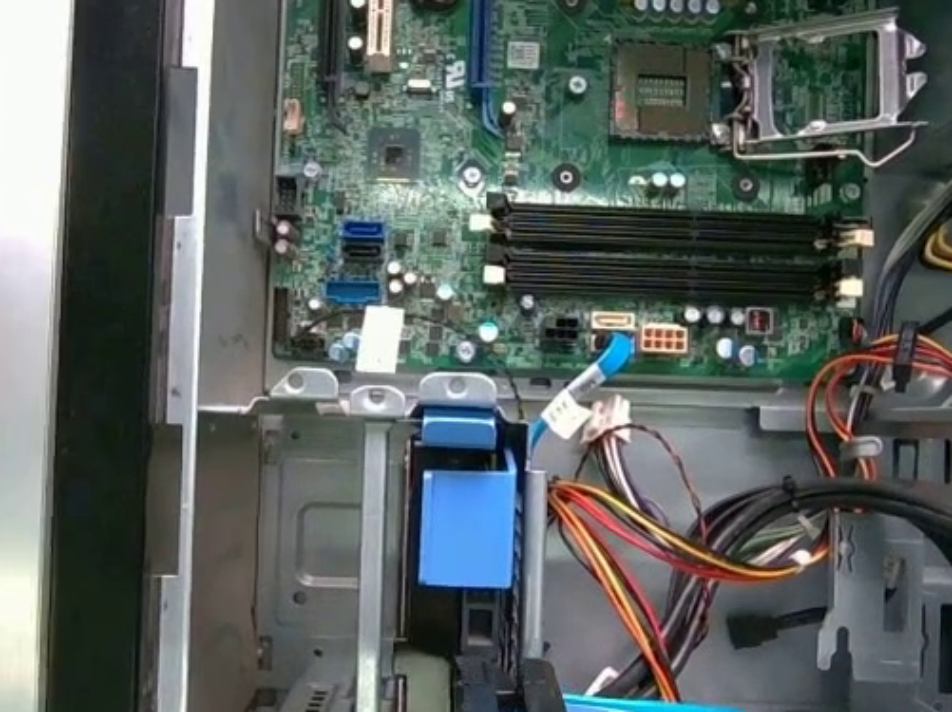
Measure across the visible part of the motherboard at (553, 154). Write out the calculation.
Actual size ≈ 24.0 cm
Opposite edges: (277, 150), (862, 160)
Size in the image = sqrt((862 - 277)^2 + (160 - 150)^2) = 585 px
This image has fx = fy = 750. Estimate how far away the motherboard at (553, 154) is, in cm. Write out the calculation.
Depth = focal length * actual size / size in the image = 750 * 24.0 / 585 = 30.8 cm
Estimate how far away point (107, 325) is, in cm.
15.2
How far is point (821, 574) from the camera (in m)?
0.318
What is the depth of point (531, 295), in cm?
29.6
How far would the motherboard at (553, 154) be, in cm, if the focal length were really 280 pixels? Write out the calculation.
Depth = focal length * actual size / size in the image = 280 * 24.0 / 585 = 11.5 cm
